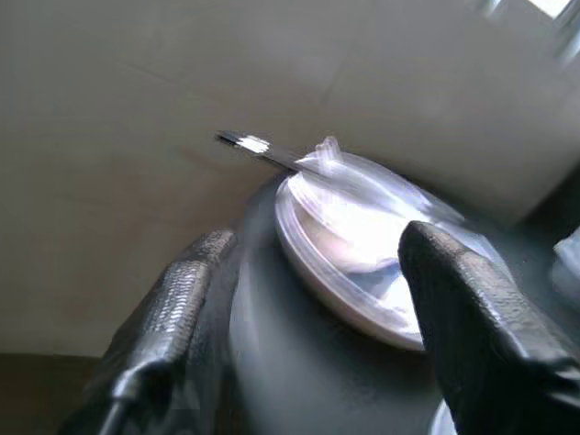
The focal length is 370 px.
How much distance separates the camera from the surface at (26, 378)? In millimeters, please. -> 798mm
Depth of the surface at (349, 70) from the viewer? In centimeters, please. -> 50cm
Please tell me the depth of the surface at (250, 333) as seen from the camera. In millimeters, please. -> 243mm
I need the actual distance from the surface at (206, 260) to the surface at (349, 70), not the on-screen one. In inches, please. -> 19in
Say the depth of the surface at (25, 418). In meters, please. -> 0.77m
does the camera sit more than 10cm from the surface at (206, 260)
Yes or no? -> no
